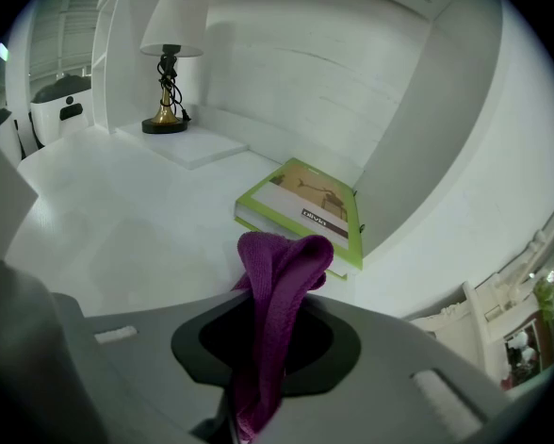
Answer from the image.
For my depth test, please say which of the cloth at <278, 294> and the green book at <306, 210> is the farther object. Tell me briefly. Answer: The green book is further.
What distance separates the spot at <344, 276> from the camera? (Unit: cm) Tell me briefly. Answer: Depth: 16.1 cm.
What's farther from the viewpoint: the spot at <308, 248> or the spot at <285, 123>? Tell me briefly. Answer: The spot at <285, 123>, it's more distant.
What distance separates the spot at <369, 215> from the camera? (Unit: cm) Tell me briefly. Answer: It's about 18.7 cm away.
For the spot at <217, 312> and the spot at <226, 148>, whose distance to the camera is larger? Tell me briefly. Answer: The farther one is the spot at <226, 148>.
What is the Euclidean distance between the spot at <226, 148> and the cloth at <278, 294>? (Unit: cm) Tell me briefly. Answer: approx 32.1 cm
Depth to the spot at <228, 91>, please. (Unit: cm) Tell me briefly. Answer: It's 29.9 cm away.
